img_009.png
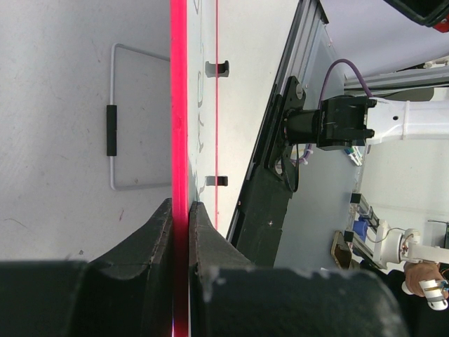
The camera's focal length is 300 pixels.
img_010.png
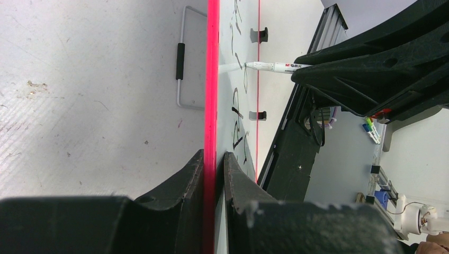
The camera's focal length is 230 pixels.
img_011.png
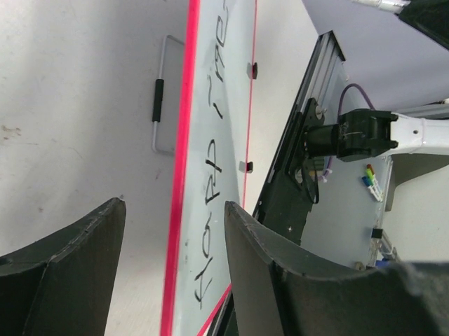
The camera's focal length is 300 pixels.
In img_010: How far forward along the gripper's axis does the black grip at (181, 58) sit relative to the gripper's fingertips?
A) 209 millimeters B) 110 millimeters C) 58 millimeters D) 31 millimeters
A)
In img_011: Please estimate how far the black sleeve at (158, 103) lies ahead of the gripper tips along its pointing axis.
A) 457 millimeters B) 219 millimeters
B)
